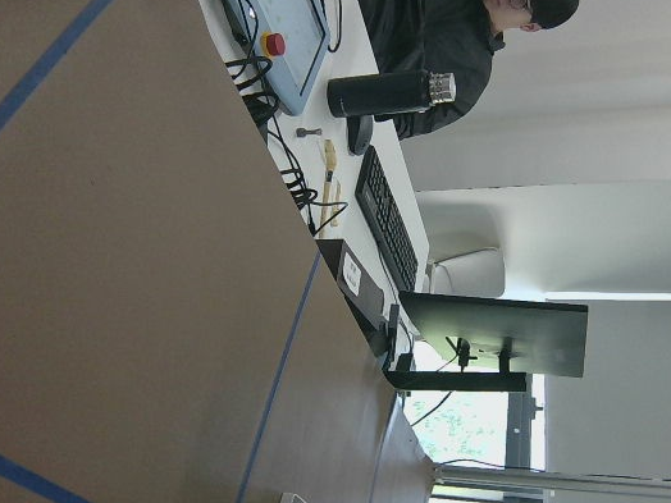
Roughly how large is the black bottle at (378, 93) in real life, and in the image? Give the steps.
True size ~ 22.8 cm
Endpoints: (328, 99), (455, 86)
Size in pixels = sqrt((455 - 328)**2 + (99 - 86)**2) = 128 px
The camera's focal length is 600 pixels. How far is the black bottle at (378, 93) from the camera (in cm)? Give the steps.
Distance = focal length * true size / size in pixels = 600 * 22.8 / 128 = 106.9 cm
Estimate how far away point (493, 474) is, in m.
1.313
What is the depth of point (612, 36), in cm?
249.4
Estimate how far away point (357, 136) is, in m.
1.173
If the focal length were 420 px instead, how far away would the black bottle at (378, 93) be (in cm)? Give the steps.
Distance = focal length * true size / size in pixels = 420 * 22.8 / 128 = 74.8 cm
